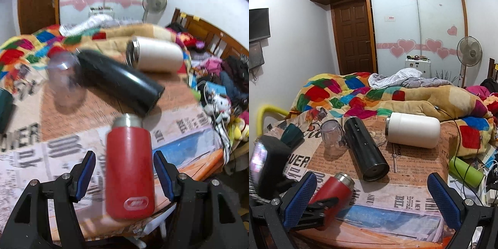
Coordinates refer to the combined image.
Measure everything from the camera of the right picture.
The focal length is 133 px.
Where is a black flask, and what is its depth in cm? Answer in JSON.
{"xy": [366, 148], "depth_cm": 29.5}
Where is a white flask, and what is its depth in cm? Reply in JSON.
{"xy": [412, 130], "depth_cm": 31.1}
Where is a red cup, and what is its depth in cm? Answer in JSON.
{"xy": [333, 193], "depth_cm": 21.9}
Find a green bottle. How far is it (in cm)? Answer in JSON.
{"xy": [473, 177], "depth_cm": 36.2}
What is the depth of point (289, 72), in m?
1.41
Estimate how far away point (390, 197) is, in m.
0.26
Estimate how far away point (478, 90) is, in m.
0.91
